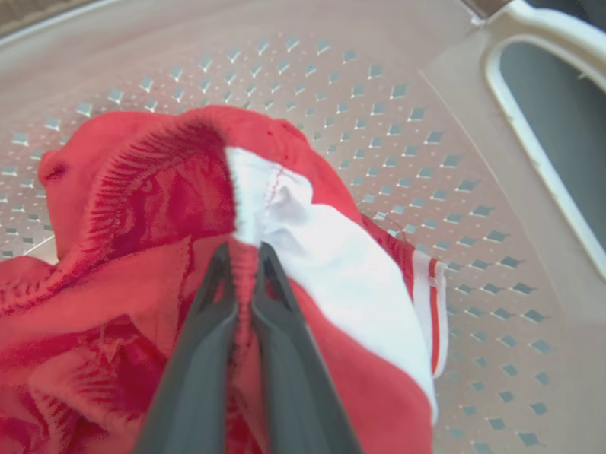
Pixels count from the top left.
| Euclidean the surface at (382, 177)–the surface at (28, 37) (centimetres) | 15 |
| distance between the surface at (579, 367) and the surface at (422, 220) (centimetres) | 8 |
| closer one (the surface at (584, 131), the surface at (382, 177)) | surface at (382, 177) |
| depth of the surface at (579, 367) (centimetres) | 15 |
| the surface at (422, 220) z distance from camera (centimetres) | 19 |
